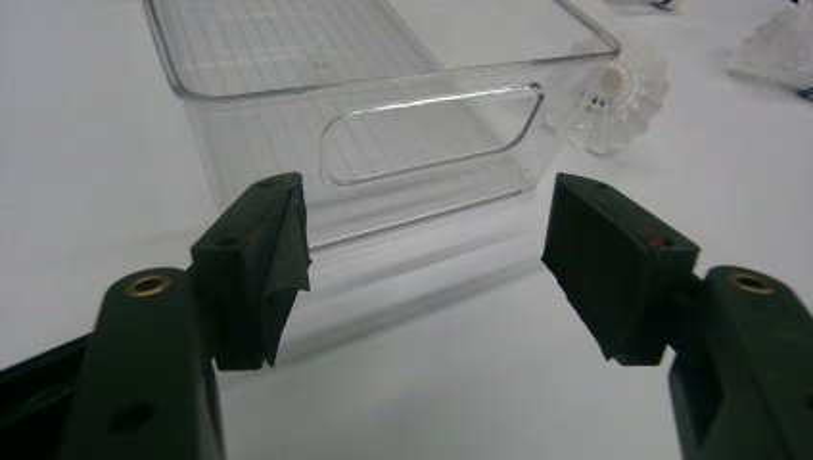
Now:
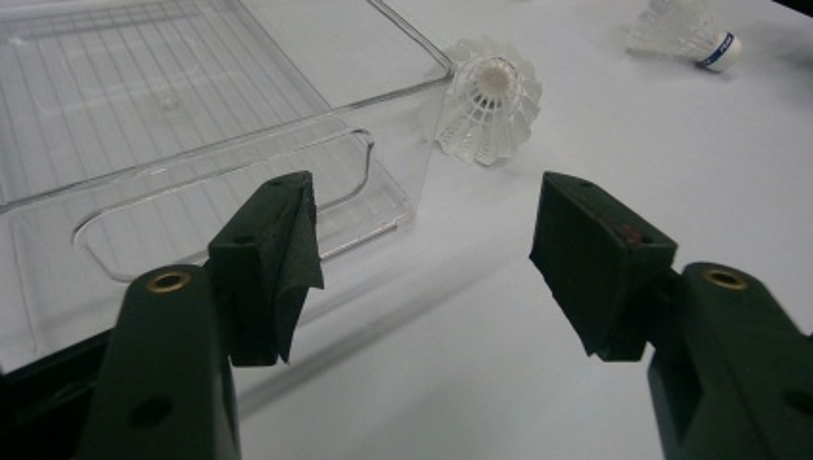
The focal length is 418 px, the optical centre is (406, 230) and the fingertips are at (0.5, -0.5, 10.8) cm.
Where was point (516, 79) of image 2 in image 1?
[632, 79]
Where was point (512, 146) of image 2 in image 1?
[625, 139]
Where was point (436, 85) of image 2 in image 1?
[603, 58]
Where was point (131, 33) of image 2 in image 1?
[269, 4]
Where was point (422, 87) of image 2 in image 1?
[592, 58]
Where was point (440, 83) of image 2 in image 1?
[607, 57]
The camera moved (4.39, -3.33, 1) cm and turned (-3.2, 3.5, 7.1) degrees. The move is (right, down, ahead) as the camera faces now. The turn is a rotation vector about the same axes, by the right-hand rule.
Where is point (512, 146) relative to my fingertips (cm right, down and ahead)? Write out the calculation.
Same point in image 1: (625, 139)
Lens distortion: small
Without the rotation = (625, 139) rotated by (3.2, -3.5, -7.1) degrees = (583, 93)
Disparity in x = 583 - 512 = 71 px
Pixels from centre = 583 - 406 = 177 px
Depth = (focal length × move right - pixels from centre × move ahead) / disparity = (418 × 4.39 - 177 × 1) / 71 = (1835.02 - 177) / 71 = 1658.02 / 71 = 23.4 cm
Right of the camera = (x - centre x) × depth / focal length = (512 - 406) × 23.4 / 418 = 5.9 cm
Down from the camera = (y - centre y) × depth / focal length = (146 - 230) × 23.4 / 418 = -4.7 cm
From the fingertips = (right, down, depth) - fingertips = (5.9, -4.7, 23.4) - (0.5, -0.5, 10.8) = (5.4, -4.2, 12.6) cm
Would closing now pinch that exact spot? no
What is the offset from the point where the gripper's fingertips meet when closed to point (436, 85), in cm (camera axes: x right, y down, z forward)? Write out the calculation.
Same point in image 1: (603, 58)
Lens distortion: small
Without the rotation = (603, 58) rotated by (3.2, -3.5, -7.1) degrees = (553, 13)
Disparity in x = 553 - 436 = 117 px
Pixels from centre = 553 - 406 = 147 px
Depth = (focal length × move right - pixels from centre × move ahead) / disparity = (418 × 4.39 - 147 × 1) / 117 = (1835.02 - 147) / 117 = 1688.02 / 117 = 14.4 cm
Right of the camera = (x - centre x) × depth / focal length = (436 - 406) × 14.4 / 418 = 1.0 cm
Down from the camera = (y - centre y) × depth / focal length = (85 - 230) × 14.4 / 418 = -5.0 cm
From the fingertips = (right, down, depth) - fingertips = (1.0, -5.0, 14.4) - (0.5, -0.5, 10.8) = (0.5, -4.5, 3.6) cm
Would closing now pinch that exact spot? no
